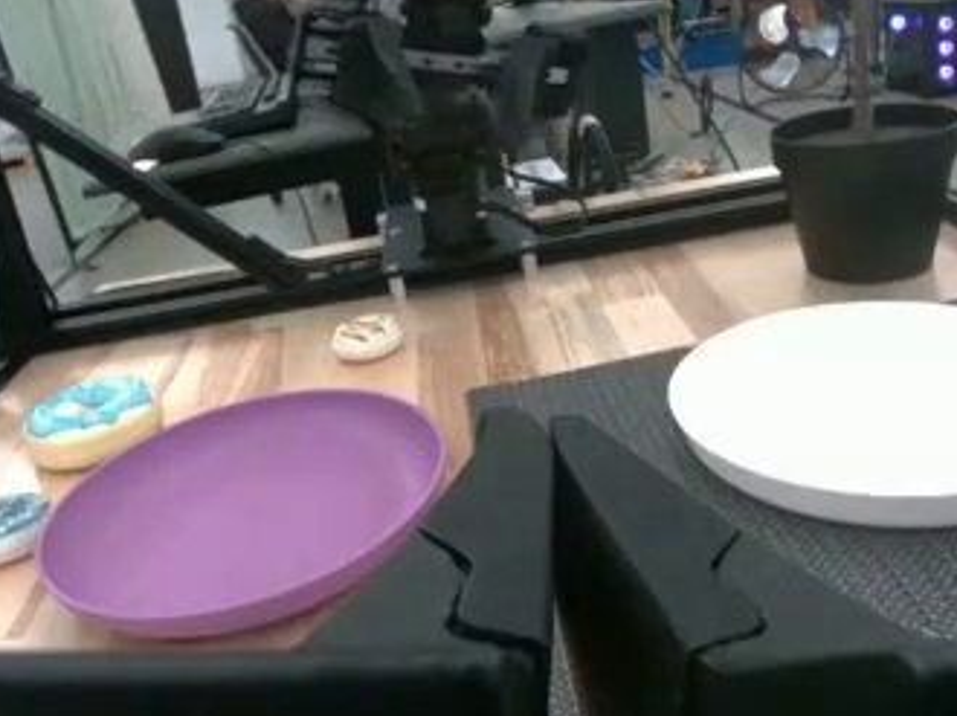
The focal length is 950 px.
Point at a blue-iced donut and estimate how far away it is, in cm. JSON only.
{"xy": [100, 413], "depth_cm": 55.5}
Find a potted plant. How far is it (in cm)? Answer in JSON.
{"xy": [868, 152], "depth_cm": 57.4}
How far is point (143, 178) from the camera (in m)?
0.744
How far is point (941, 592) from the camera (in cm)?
34.0
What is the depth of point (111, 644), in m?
0.393
